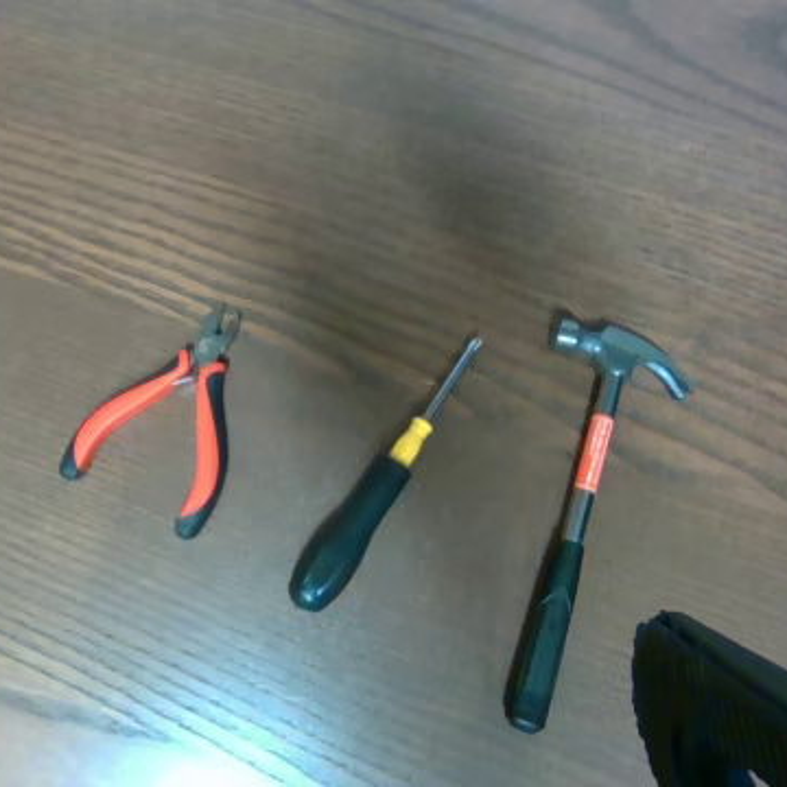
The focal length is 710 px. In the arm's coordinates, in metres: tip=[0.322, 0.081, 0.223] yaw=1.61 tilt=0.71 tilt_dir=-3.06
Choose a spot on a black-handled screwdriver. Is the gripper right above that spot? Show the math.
Black-handled screwdriver: at (333, 556)
Where the gripper would land: (303, 600)
Gap right in the image ~ 0.013 m
Gap up in the image ~ 0.019 m
Image right, in the arm's axes = (cos(yaw), sin(yaw)) = (cos(1.61), sin(1.61)) = (-0.039, 0.999)
Image up, in the arm's axes = (-sin(yaw), cos(yaw)) = (-0.999, -0.039)
Move = gap right * image right + gap up * image up = 0.013 * (-0.039, 0.999) + 0.019 * (-0.999, -0.039) = (-0.019, 0.012) m
Target = tip + move = (0.322, 0.081) + (-0.019, 0.012) = (0.303, 0.093) m
Length of the move = sqrt((-0.019)**2 + 0.012**2) = 0.022 m
Lined up (within 0.02 m)? 0.022 >= 0.02, so no
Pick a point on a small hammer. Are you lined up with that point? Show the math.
Small hammer: at (619, 350)
Where the gripper would land: (303, 600)
Gap right in the image ~ 0.147 m
Gap up in the image ~ 0.113 m
Image right, in the arm's axes = (cos(yaw), sin(yaw)) = (cos(1.61), sin(1.61)) = (-0.039, 0.999)
Image up, in the arm's axes = (-sin(yaw), cos(yaw)) = (-0.999, -0.039)
Move = gap right * image right + gap up * image up = 0.147 * (-0.039, 0.999) + 0.113 * (-0.999, -0.039) = (-0.119, 0.142) m
Target = tip + move = (0.322, 0.081) + (-0.119, 0.142) = (0.203, 0.223) m
Length of the move = sqrt((-0.119)**2 + 0.142**2) = 0.185 m
Lined up (within 0.02 m)? 0.185 >= 0.02, so no
